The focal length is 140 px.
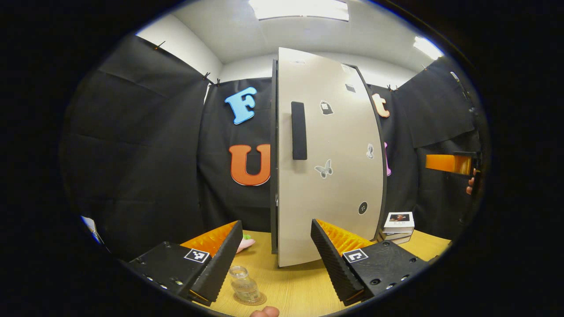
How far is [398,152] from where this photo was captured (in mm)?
834

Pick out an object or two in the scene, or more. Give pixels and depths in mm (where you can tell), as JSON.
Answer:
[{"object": "round coaster", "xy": [252, 300]}, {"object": "white cabinet door", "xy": [335, 176]}, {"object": "pale plush toy", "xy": [244, 243], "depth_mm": 490}, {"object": "small clear glass bottle", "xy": [243, 284]}]

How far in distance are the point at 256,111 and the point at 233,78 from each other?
3.526ft

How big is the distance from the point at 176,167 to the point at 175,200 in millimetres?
231

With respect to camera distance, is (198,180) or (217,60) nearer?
(198,180)

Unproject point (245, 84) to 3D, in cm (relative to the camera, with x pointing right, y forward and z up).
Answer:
(-30.5, 102.9, 72.9)

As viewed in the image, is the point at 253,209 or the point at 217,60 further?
the point at 217,60

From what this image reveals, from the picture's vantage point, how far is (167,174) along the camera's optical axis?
610 mm

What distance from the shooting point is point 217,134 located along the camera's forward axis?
0.91 metres

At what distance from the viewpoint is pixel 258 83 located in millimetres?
1029

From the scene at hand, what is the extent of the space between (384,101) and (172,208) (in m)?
1.83

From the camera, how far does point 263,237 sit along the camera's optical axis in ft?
2.26

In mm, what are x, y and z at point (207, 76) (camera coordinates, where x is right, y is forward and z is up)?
(-662, 937, 846)

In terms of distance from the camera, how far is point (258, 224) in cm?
79.2

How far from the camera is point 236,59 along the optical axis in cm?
157.2

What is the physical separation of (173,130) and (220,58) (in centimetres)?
176.8

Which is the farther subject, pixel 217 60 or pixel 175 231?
pixel 217 60

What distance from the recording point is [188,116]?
0.76m
